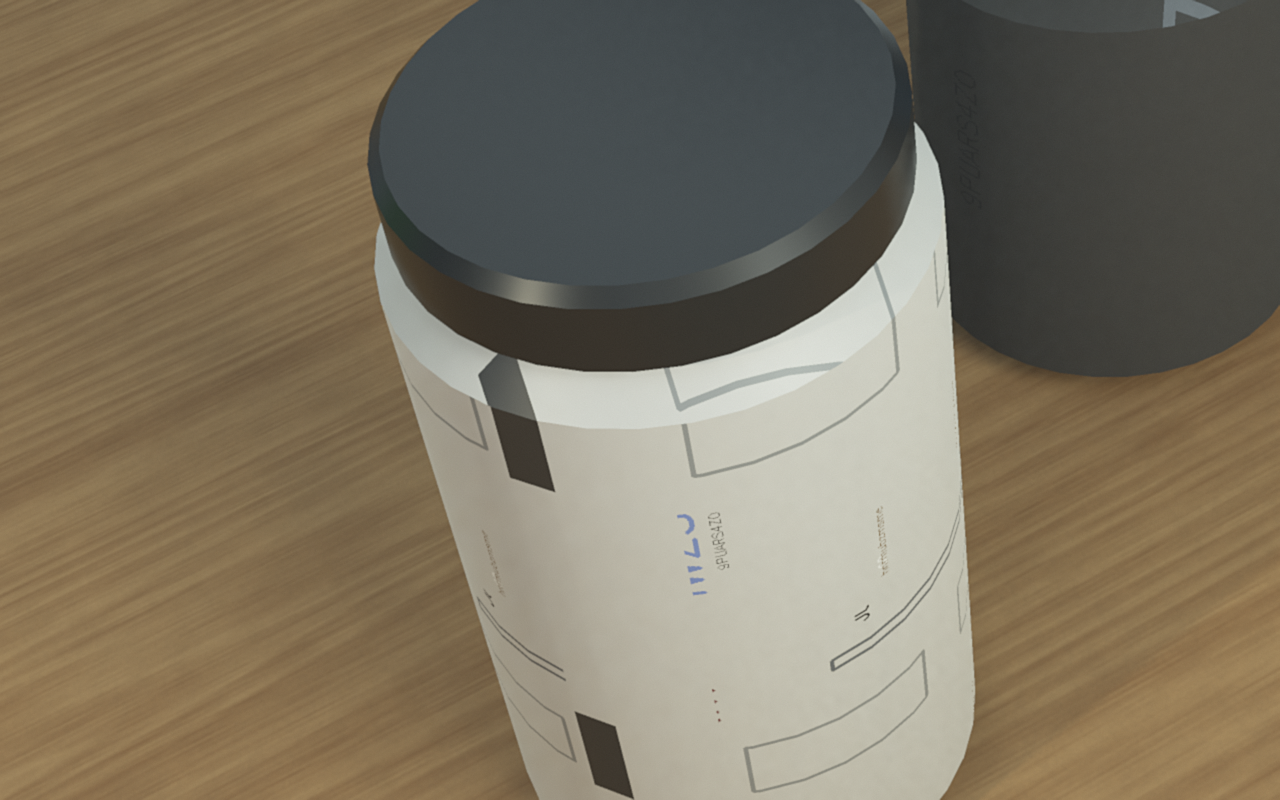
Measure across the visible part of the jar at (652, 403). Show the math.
Actual size: about 7.5 cm
Endpoints: (417, 418), (955, 384)
Size in the image = sqrt((955 - 417)^2 + (418 - 384)^2) = 539 px
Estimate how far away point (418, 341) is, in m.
0.306
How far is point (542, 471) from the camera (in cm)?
30.3
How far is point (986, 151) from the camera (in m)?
0.409
